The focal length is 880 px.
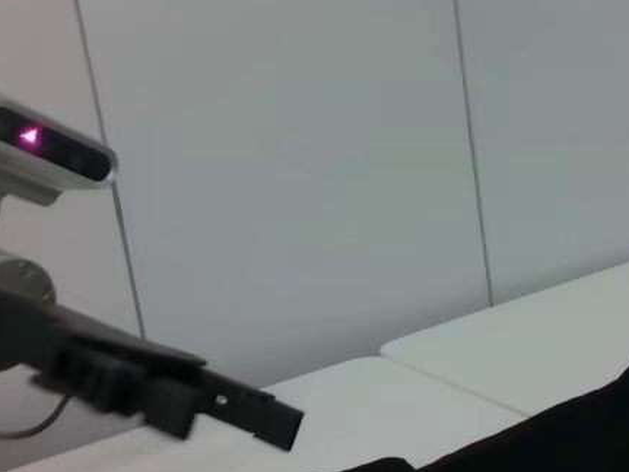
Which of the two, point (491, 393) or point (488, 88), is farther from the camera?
point (488, 88)

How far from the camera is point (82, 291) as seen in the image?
85.8cm

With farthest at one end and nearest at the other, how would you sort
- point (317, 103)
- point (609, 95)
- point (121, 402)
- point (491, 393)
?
point (609, 95), point (317, 103), point (491, 393), point (121, 402)

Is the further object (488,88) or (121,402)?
(488,88)

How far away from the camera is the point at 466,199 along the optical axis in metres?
0.998

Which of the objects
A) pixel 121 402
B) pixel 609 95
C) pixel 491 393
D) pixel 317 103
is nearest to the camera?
pixel 121 402

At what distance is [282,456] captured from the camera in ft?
2.318

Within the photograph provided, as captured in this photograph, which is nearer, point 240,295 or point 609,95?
point 240,295

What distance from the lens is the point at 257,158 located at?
2.949 feet

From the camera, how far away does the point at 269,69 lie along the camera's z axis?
2.915ft

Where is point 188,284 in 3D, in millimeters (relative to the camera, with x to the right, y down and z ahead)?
(-124, 48, 894)

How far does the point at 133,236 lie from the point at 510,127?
44.0 cm

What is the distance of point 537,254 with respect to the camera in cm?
104.8

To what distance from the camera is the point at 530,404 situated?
2.357 ft

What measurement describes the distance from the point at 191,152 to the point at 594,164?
0.498 meters

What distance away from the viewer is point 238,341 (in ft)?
3.022

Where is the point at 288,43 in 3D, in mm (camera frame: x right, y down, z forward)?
(-27, -195, 892)

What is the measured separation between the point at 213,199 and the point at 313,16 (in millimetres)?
211

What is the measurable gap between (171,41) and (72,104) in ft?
0.358

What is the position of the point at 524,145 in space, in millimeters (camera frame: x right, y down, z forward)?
(246, -106, 1018)

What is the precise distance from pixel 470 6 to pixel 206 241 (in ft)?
1.273

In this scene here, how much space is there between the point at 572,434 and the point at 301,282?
37.6 centimetres

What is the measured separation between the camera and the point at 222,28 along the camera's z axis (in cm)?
86.5
